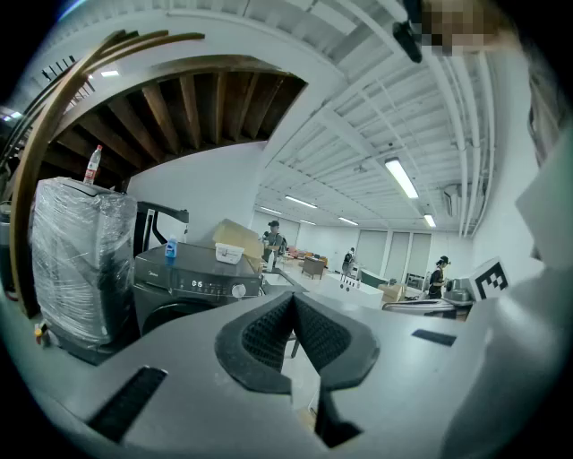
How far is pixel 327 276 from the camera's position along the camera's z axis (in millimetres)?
3737

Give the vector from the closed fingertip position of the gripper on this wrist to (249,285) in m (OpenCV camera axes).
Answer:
(-0.197, 0.221, 0.488)

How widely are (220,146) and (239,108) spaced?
0.70 meters

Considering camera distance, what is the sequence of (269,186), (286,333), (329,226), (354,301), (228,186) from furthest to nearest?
1. (329,226)
2. (269,186)
3. (354,301)
4. (228,186)
5. (286,333)

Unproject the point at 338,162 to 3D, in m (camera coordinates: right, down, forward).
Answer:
(0.930, -1.224, 2.319)

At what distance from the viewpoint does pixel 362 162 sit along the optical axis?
1.90 m

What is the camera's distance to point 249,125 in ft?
4.94

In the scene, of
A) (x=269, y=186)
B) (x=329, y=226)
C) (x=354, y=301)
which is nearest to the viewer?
(x=354, y=301)

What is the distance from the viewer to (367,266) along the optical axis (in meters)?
4.95

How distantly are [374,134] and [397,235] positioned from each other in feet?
15.84

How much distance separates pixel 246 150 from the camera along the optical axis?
1.89 meters

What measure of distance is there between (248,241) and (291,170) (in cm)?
218.3

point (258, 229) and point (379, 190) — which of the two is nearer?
point (379, 190)

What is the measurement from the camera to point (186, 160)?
1.45m

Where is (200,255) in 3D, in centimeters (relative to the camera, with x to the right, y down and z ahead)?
(-52.6, 16.8, 71.3)

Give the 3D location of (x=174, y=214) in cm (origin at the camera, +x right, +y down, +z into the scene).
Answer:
(-117.1, -13.2, 112.9)

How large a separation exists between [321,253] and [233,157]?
5.20 metres

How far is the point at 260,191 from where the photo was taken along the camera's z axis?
15.908 feet

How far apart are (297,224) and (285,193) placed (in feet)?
6.52

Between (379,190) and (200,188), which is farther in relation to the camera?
(379,190)

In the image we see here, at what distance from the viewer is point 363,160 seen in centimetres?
182.8

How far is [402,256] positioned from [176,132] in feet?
22.81

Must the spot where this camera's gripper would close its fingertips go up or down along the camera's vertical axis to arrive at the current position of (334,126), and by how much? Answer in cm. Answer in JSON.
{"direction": "up", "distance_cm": 120.3}

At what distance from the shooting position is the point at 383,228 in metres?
4.93

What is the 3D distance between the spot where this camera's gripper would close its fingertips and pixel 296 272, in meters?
5.35

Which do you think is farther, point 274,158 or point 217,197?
point 274,158

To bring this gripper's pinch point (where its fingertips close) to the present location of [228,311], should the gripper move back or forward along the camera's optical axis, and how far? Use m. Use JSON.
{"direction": "back", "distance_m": 0.036}
